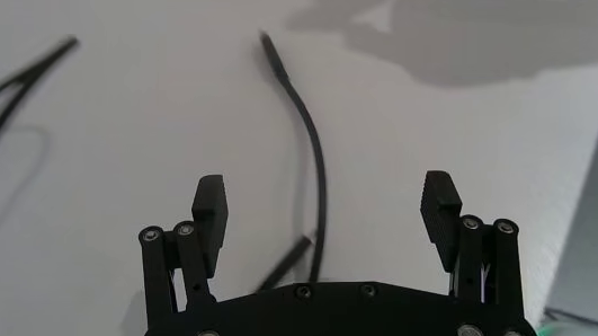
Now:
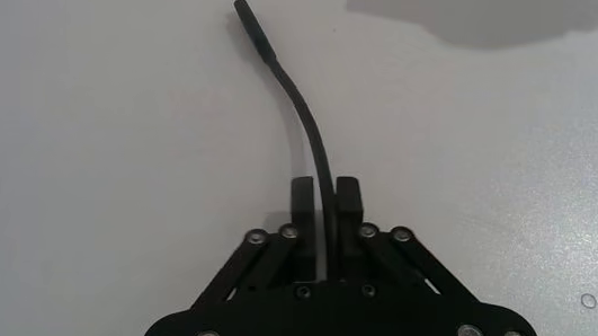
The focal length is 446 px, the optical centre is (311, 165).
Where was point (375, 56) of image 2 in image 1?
[366, 87]
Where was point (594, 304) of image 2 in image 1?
hidden
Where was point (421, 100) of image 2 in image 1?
[399, 123]
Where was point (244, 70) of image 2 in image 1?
[262, 90]
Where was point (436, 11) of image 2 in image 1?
[417, 56]
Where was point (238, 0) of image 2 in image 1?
[261, 36]
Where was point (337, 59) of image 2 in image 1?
[336, 87]
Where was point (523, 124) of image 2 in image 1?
[477, 146]
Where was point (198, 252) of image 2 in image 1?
hidden
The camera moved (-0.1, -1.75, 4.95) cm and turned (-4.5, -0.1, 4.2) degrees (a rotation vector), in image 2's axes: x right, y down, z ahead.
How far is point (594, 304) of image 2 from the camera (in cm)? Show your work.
Match in image 1: hidden, so can't triangulate
Depth ≈ 14.5 cm
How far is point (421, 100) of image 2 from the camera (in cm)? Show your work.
Match in image 1: (399, 123)
Lens distortion: small
With the camera's turn undone = (399, 123) rotated by (4.5, 0.1, -4.2) degrees = (396, 81)
Disparity in x = 396 − 421 = -25 px
Pixels from centre = 396 − 311 = 85 px
Depth = (focal length × move right − pixels from centre × move ahead) ÷ disparity = (446 × (-0.1) − 85 × 4.95) ÷ (-25) = (-44.6 − 420.75) ÷ (-25) = -465.35 ÷ (-25) = 18.6 cm
